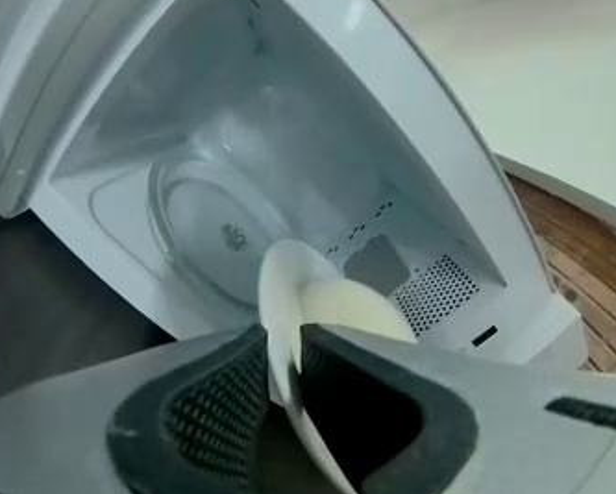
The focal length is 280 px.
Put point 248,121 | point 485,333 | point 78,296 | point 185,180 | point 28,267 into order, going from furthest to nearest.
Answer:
point 248,121, point 185,180, point 485,333, point 78,296, point 28,267

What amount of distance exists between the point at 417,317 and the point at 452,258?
0.064m

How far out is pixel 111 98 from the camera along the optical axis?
5.03 inches

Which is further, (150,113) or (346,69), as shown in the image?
(150,113)

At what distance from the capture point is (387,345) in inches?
3.72

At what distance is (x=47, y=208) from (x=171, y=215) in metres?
0.107

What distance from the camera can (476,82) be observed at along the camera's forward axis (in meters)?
1.350

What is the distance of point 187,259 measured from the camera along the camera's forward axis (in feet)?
0.737

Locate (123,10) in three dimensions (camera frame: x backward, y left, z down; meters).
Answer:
(-0.081, 0.084, -0.104)

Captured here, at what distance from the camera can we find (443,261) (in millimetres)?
263

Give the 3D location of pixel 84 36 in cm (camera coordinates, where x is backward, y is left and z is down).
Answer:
(-7.6, 9.8, -8.8)

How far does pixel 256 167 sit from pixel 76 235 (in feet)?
0.953

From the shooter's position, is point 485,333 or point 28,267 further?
point 485,333

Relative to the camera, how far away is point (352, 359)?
0.085m

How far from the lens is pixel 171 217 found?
23.4 centimetres

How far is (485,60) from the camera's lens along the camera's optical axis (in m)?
1.386

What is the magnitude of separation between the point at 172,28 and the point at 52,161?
0.368 feet
